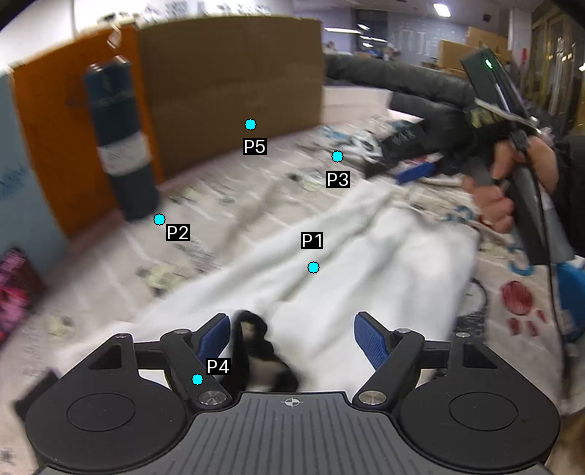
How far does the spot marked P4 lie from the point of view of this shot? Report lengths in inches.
2.7
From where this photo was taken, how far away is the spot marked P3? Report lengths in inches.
17.4
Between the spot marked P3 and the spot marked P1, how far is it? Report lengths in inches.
10.7
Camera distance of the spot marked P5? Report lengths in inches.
19.8
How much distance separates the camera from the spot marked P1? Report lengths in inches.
9.6
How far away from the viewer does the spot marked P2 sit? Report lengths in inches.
13.2
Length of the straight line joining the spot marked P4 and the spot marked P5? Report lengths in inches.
20.7
